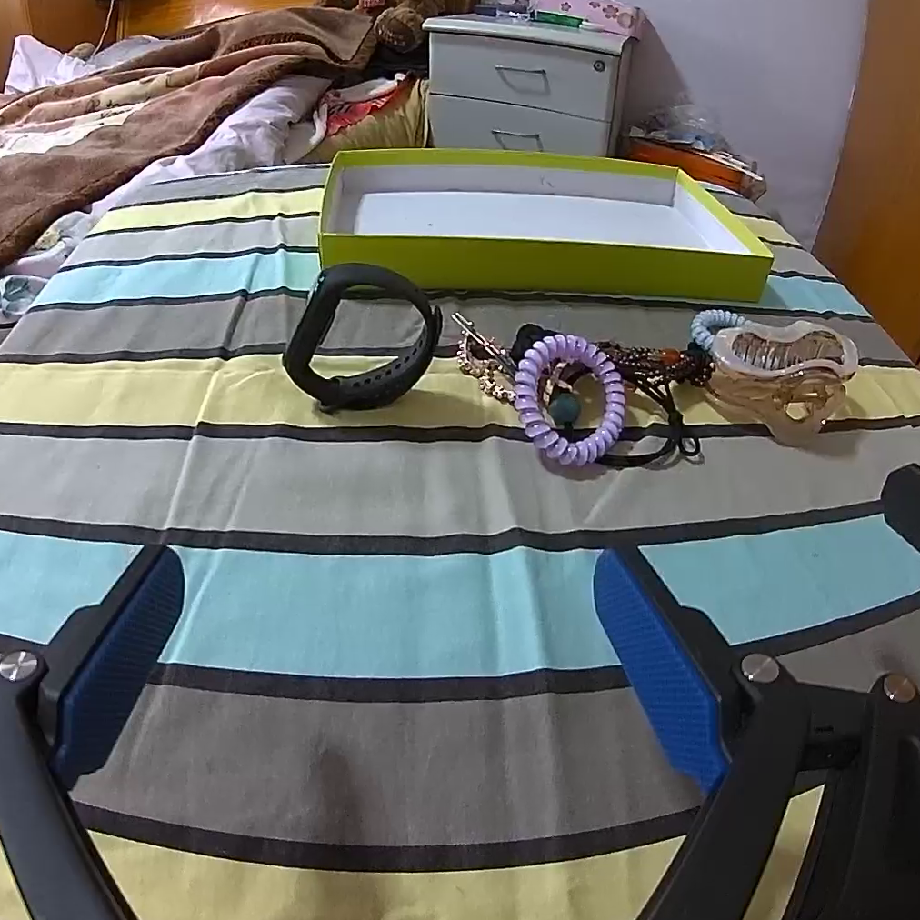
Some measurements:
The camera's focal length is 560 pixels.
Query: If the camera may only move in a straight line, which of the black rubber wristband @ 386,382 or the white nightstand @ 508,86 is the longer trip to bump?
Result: the white nightstand
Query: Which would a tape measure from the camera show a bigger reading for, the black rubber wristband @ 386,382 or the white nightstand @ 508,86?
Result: the white nightstand
